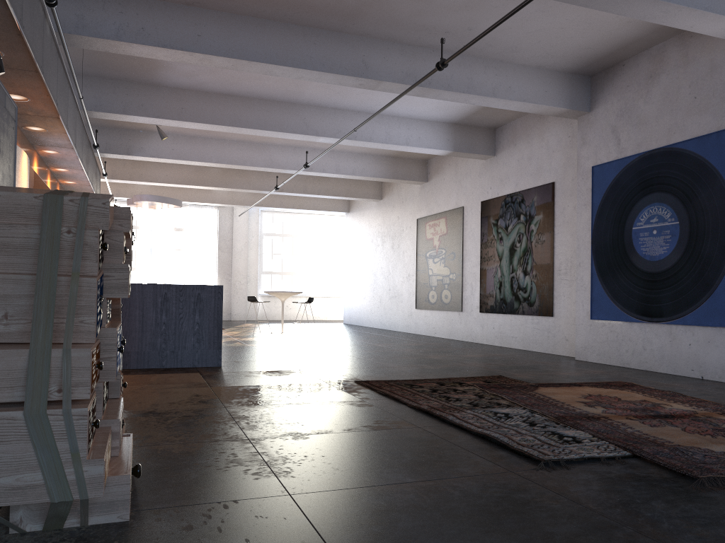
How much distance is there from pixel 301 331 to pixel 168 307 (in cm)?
762

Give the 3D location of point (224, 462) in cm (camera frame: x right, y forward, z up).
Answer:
(-83, 316, -90)

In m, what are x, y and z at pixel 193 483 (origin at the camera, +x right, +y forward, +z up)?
(-0.88, 2.81, -0.89)

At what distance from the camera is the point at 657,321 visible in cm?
750

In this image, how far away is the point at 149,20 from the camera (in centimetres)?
662

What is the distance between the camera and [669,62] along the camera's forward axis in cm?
744

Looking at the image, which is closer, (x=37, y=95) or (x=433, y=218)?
(x=37, y=95)

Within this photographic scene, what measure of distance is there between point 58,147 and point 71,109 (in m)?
0.70

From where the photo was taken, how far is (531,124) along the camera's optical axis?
1045 cm

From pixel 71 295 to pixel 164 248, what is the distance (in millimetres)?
18959

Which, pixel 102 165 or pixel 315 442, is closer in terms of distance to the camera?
pixel 315 442

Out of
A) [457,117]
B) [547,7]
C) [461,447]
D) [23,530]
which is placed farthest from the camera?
[457,117]

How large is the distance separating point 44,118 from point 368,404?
4815 millimetres

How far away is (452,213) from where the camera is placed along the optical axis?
42.7 ft

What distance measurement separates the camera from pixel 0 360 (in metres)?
2.06

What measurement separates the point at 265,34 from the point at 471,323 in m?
6.92

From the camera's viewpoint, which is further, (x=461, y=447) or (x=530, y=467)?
(x=461, y=447)

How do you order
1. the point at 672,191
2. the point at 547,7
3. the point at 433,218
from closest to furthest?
1. the point at 547,7
2. the point at 672,191
3. the point at 433,218

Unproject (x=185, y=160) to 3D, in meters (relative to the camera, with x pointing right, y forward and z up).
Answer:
(-3.99, 12.29, 2.45)

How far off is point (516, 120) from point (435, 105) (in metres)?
1.62

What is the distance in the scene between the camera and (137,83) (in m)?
9.26

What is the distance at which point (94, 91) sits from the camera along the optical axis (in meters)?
9.04

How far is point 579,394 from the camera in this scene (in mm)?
5446
